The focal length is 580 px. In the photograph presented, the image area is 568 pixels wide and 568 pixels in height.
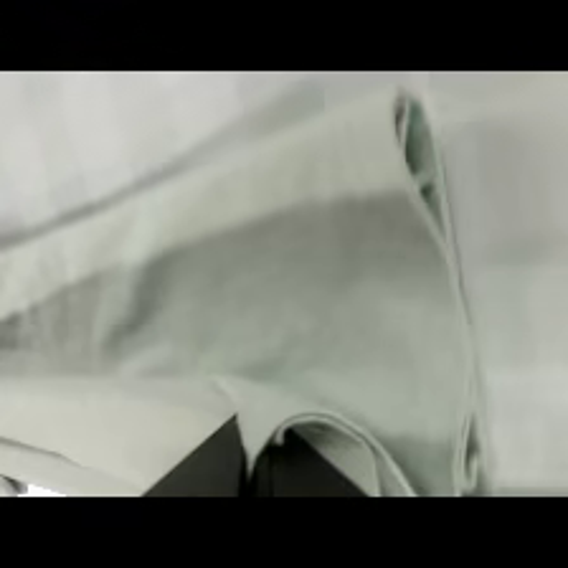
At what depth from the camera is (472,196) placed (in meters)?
0.188

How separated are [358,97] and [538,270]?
0.084 meters

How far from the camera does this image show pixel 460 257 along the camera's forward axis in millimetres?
196

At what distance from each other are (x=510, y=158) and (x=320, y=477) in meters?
0.114

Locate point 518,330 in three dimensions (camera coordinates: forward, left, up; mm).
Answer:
(190, -89, -5)

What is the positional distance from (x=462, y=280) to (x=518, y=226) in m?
0.025

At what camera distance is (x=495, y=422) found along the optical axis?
7.96 inches

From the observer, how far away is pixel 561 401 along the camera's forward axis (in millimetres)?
187

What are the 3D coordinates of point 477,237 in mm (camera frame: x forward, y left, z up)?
(191, -76, 26)

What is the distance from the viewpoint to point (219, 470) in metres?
0.144

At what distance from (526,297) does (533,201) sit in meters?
0.031

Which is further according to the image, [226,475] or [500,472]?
[500,472]

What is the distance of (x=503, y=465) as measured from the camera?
204mm

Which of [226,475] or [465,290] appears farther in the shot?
[465,290]

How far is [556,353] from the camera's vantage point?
185mm

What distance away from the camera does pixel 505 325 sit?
19.2 cm

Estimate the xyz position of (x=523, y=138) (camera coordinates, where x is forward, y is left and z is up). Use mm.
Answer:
(174, -82, 53)

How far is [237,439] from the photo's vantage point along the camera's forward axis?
0.167 meters

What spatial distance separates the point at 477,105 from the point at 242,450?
0.127 metres

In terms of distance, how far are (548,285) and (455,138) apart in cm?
5.5
